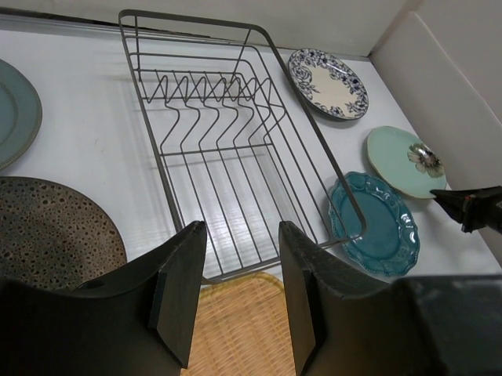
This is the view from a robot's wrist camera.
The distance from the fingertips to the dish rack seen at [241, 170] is 14.6 inches.
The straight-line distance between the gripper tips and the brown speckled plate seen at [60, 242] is 12.2 inches.
